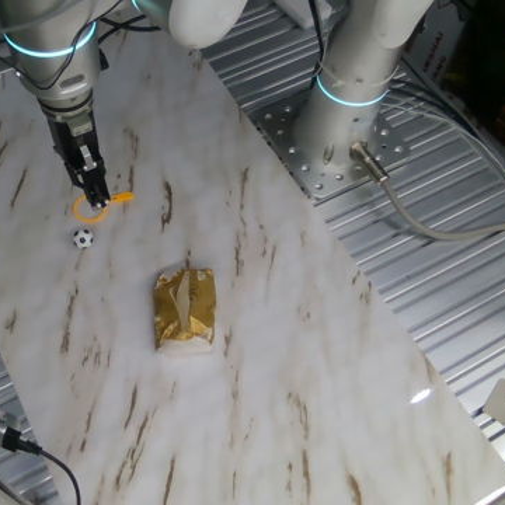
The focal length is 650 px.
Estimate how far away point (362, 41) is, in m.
0.971
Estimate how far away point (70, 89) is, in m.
0.739
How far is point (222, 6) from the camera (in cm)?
63.2
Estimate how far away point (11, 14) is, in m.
0.644
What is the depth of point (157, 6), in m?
0.634
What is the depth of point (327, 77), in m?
1.070
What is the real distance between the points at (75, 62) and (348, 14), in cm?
47.0
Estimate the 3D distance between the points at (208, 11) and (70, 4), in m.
0.138
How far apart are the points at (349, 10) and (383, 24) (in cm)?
6.5
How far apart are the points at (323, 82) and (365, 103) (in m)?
0.079
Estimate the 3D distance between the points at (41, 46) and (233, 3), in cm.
20.3
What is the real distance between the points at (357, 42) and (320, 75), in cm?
11.6
